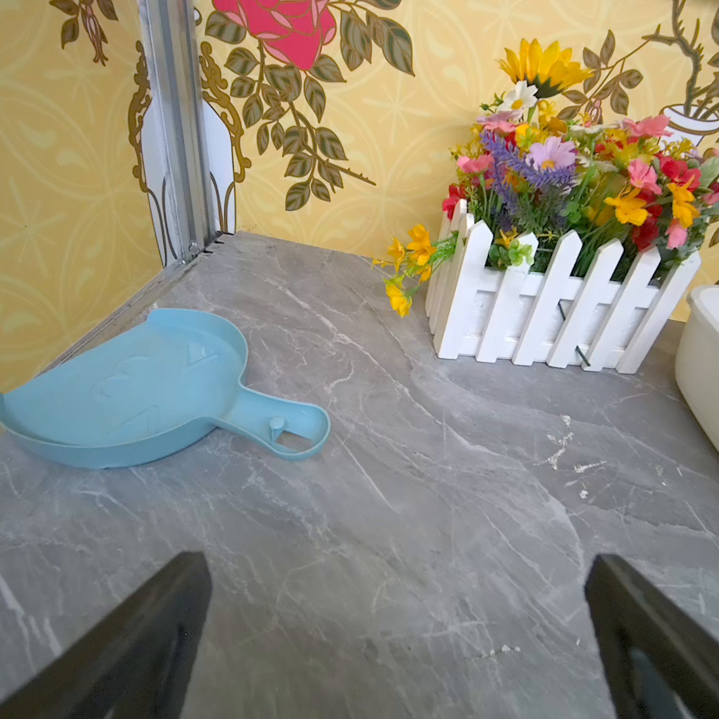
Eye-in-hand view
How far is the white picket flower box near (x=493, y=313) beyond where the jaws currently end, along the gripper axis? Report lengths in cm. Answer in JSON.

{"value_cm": 25.4}

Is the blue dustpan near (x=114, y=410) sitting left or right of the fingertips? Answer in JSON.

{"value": "left"}

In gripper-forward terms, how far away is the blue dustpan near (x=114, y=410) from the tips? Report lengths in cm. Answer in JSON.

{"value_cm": 15.4}

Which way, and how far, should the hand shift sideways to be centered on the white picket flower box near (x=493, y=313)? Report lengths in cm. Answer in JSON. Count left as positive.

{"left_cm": -8.7}

